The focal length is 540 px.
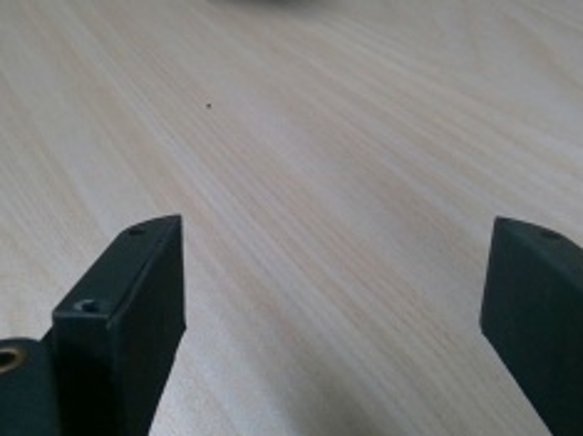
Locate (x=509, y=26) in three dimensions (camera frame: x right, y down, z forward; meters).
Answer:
(0.074, -0.065, 0.182)

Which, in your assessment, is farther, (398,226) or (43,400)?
(398,226)

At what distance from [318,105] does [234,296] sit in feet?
0.23

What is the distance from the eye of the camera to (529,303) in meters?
0.09

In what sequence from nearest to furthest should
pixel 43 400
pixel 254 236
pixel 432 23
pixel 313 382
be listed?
1. pixel 43 400
2. pixel 313 382
3. pixel 254 236
4. pixel 432 23

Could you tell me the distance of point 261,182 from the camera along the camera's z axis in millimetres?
170

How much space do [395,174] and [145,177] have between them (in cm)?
8.2

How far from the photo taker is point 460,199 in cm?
15.3

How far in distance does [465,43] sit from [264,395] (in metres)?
0.13

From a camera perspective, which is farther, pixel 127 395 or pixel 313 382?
pixel 313 382

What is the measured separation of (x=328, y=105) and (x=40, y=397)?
0.14m

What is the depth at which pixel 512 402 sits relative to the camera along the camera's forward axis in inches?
4.88

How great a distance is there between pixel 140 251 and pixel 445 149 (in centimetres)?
10.9

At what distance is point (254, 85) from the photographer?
19.2 centimetres

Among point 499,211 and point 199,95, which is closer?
point 499,211

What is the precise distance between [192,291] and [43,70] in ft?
0.42

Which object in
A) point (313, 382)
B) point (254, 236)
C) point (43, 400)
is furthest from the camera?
point (254, 236)

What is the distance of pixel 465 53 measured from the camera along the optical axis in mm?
180

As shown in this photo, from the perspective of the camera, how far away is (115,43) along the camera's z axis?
221 millimetres

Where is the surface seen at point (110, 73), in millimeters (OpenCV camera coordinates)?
(-72, -58, 212)

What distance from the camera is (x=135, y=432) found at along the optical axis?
0.07 metres

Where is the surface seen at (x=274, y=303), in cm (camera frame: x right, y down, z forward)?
(-0.5, 2.3, 14.8)

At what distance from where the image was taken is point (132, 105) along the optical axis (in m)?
0.20
